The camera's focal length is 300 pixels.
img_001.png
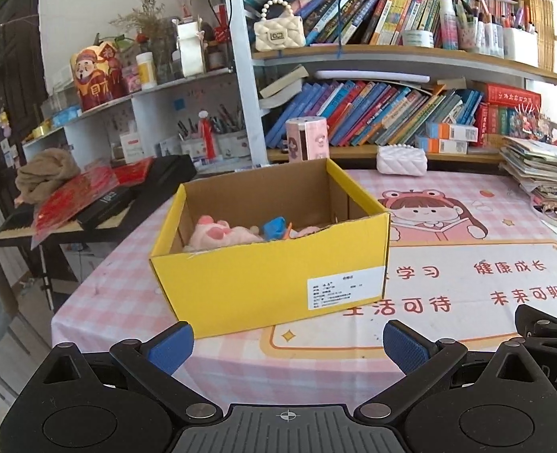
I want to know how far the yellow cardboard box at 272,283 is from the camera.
about 29.7 cm
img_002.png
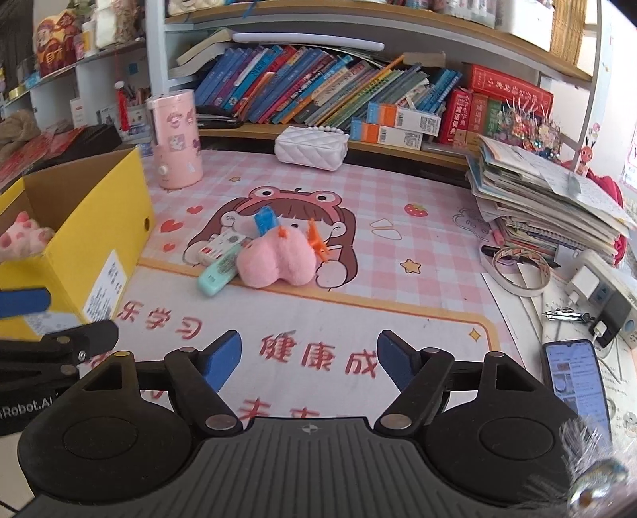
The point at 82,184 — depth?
about 32.1 cm
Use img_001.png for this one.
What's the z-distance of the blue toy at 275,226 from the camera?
about 42.3 cm
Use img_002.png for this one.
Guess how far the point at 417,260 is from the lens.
about 34.6 cm
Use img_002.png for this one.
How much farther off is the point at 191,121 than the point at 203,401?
about 35.7 cm
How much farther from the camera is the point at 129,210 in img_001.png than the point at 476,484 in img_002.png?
64.3 cm
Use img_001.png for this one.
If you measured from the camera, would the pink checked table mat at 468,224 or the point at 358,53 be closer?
the pink checked table mat at 468,224
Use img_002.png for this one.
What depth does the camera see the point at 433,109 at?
about 52.3 cm
